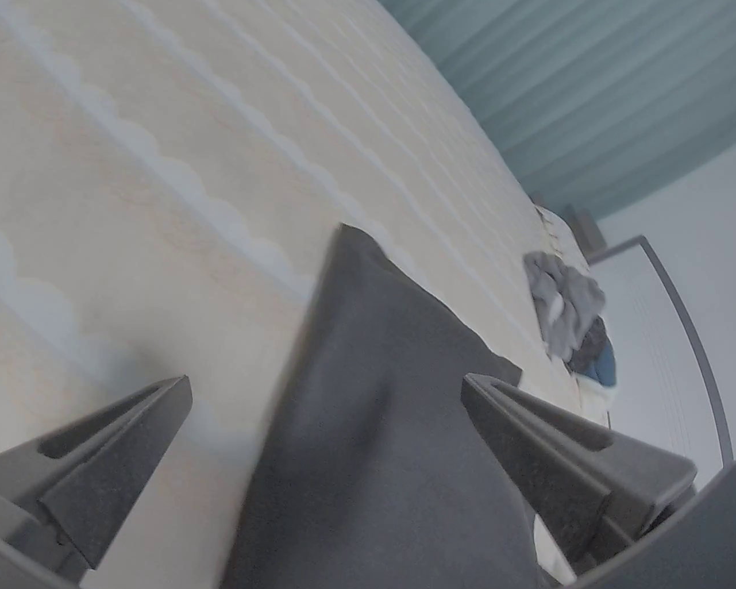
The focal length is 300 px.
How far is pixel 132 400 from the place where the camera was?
0.07m

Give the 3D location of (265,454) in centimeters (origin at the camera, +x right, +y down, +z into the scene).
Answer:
(-3.7, 6.2, 10.4)

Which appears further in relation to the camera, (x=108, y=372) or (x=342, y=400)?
(x=342, y=400)

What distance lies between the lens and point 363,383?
0.14 metres

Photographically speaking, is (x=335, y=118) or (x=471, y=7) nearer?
(x=335, y=118)

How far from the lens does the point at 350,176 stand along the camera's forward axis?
206mm

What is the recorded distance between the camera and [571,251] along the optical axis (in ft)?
3.54

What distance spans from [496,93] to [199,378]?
1564mm

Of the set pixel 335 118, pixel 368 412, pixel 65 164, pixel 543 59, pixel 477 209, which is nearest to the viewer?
pixel 65 164

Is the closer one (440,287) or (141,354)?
(141,354)

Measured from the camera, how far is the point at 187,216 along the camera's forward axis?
0.355 feet

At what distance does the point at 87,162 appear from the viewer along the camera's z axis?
0.253ft

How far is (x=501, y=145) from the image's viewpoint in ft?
4.38

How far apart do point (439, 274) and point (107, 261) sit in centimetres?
24.0

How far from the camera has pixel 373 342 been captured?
0.15 metres

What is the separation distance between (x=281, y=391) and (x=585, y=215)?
1.95 m

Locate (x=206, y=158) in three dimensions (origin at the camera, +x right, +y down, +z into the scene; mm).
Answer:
(-78, -64, 121)

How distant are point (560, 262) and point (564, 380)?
24.4cm

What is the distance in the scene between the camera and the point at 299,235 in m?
0.15

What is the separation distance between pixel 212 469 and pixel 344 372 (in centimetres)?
6.6

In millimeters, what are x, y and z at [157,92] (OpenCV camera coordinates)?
(-106, -99, 104)

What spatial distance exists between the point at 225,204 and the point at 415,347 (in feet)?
0.41

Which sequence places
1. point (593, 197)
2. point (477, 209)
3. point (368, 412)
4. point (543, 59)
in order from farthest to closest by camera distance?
1. point (593, 197)
2. point (543, 59)
3. point (477, 209)
4. point (368, 412)
